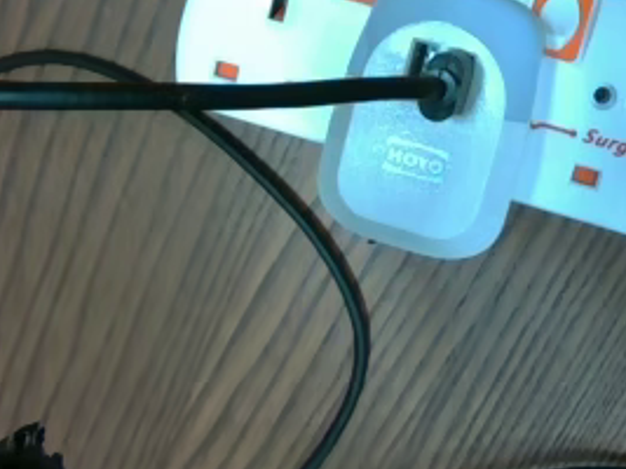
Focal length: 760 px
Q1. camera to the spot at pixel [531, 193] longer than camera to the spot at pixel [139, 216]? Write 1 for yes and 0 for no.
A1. 0

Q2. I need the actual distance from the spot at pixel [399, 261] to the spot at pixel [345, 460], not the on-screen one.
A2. Around 7.6 cm

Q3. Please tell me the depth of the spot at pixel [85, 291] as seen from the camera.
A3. Around 28.9 cm

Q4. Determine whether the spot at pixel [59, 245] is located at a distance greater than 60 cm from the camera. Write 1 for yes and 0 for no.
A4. 0

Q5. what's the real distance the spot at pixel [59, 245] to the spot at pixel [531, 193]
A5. Around 16.9 cm

